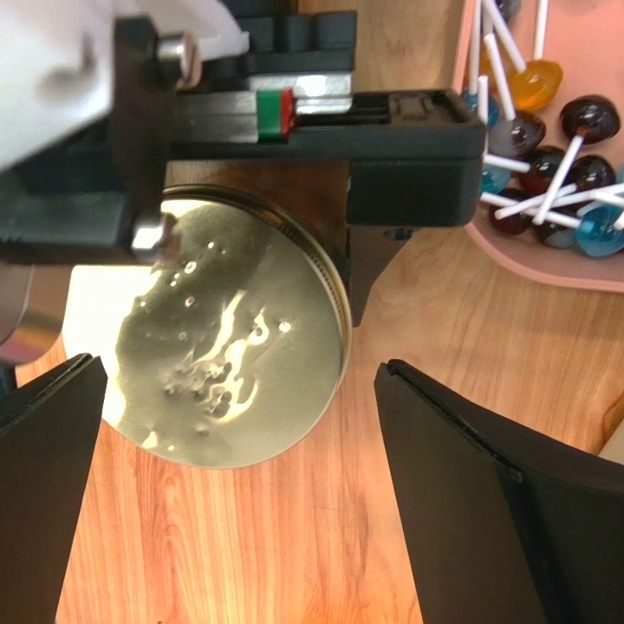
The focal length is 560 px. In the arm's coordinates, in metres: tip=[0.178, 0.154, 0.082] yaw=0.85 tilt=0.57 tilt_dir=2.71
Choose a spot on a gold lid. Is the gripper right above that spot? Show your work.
Gold lid: pixel (217, 328)
Going straight down, the gripper lands at: (240, 365)
Error right in the picture ≈ -0.007 m
Error up in the picture ≈ 0.011 m
Picture right, in the arm's axes = (cos(yaw), sin(yaw)) = (cos(0.85), sin(0.85)) = (0.660, 0.751)
Picture up, in the arm's axes = (-sin(yaw), cos(yaw)) = (-0.751, 0.660)
Move = error right * picture right + error up * picture up = -0.007 * (0.660, 0.751) + 0.011 * (-0.751, 0.660) = (-0.013, 0.002) m
Target = tip + move = (0.178, 0.154) + (-0.013, 0.002) = (0.165, 0.156) m
Length of the move = sqrt((-0.013)^2 + 0.002^2) = 0.013 m
Lined up (within 0.02 m)? 0.013 < 0.02, so yes
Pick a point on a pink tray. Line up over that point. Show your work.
Pink tray: pixel (610, 37)
Going straight down, the gripper lands at: (240, 365)
Error right in the picture ≈ 0.101 m
Error up in the picture ≈ 0.087 m
Picture right, in the arm's axes = (cos(yaw), sin(yaw)) = (cos(0.85), sin(0.85)) = (0.660, 0.751)
Picture up, in the arm's axes = (-sin(yaw), cos(yaw)) = (-0.751, 0.660)
Move = error right * picture right + error up * picture up = 0.101 * (0.660, 0.751) + 0.087 * (-0.751, 0.660) = (0.001, 0.133) m
Target = tip + move = (0.178, 0.154) + (0.001, 0.133) = (0.179, 0.287) m
Length of the move = sqrt(0.001^2 + 0.133^2) = 0.133 m
Lined up before the move (within 0.02 m)? 0.133 >= 0.02, so no
